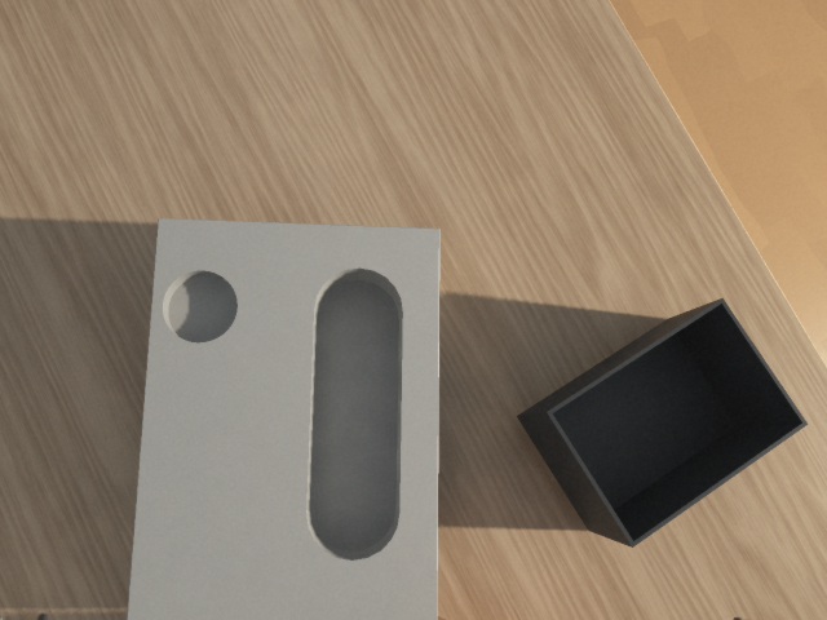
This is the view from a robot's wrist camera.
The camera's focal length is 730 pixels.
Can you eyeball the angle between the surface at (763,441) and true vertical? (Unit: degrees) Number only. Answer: 0
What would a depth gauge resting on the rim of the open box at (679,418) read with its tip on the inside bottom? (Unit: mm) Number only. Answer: 61
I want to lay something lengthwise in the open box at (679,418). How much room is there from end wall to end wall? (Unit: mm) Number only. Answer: 102
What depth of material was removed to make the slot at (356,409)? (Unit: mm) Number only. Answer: 28
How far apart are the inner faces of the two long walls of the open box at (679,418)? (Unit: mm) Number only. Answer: 68
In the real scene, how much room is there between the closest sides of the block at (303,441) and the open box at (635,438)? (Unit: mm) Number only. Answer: 48
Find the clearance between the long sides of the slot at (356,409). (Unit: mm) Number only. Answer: 44
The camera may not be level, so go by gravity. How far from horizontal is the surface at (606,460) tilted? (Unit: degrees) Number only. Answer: 0
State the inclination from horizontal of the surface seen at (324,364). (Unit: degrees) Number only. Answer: 0
